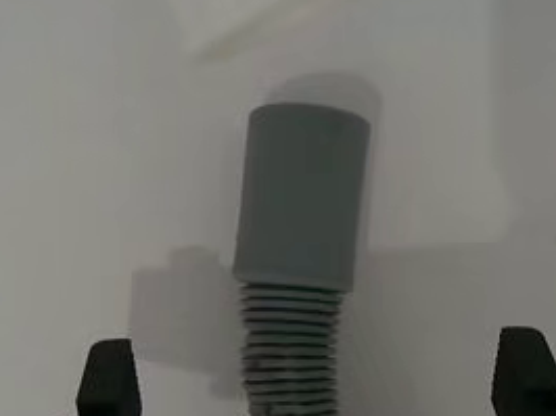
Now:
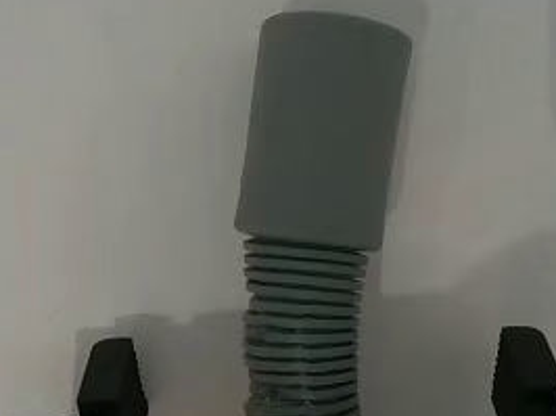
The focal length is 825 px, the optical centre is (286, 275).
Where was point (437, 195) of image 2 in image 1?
[397, 244]
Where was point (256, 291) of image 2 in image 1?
[251, 327]
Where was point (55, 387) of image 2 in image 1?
out of view
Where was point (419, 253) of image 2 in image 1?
[383, 293]
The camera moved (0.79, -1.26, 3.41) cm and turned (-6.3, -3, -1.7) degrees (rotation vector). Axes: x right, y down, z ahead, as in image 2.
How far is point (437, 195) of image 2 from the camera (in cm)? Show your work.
Same point in image 1: (397, 244)
Lens distortion: small
Without the rotation = (397, 244) rotated by (6.3, 3, 1.7) degrees = (445, 156)
Disparity in y = 156 - 195 = -39 px
Pixels from centre = 156 - 275 = -119 px
Depth = (focal length * move down - pixels from centre * move ahead) / disparity = (825 * (-1.26) - (-119) * 3.41) / (-39) = (-1039.5 - (-405.79)) / (-39) = -633.71 / (-39) = 16.2 cm
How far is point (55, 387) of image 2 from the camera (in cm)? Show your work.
Same point in image 1: out of view, so can't triangulate
Estimated depth ~ 17.4 cm
